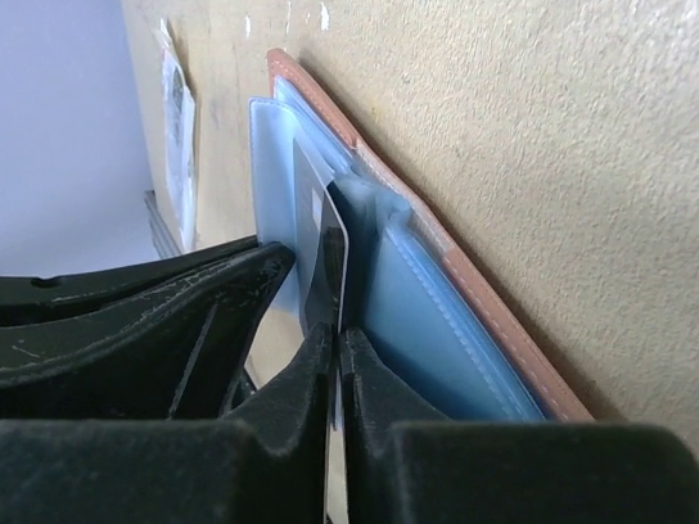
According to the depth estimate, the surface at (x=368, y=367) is 10.4cm from the camera.
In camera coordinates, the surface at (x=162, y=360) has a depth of 15.1cm.
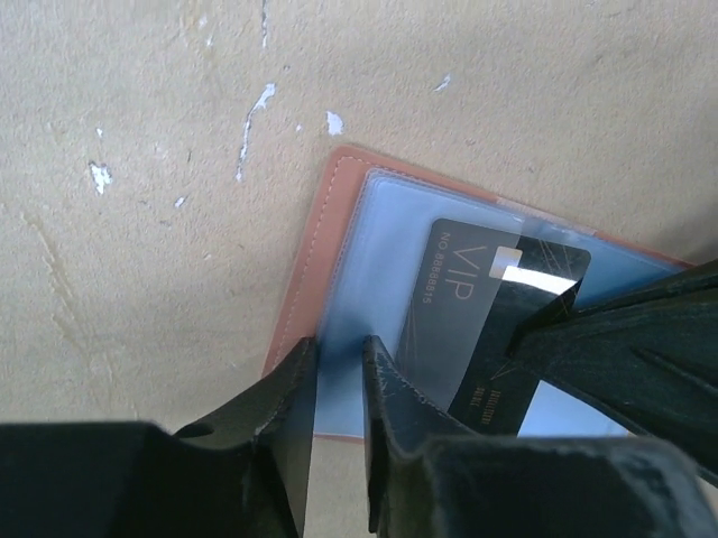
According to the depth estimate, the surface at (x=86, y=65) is 11.9cm from the camera.
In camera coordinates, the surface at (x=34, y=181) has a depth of 12.5cm.
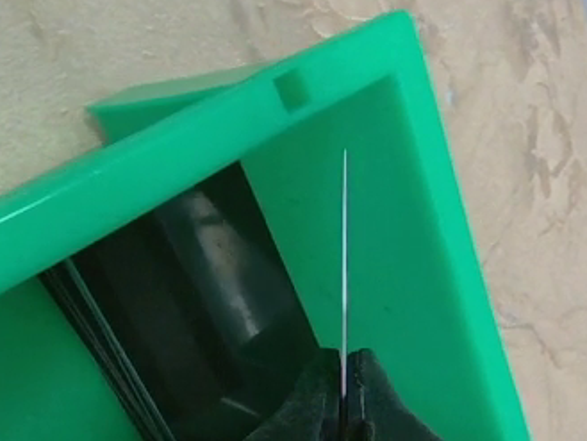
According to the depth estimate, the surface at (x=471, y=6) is 27.5cm from the camera.
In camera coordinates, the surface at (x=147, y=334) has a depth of 18.6cm.
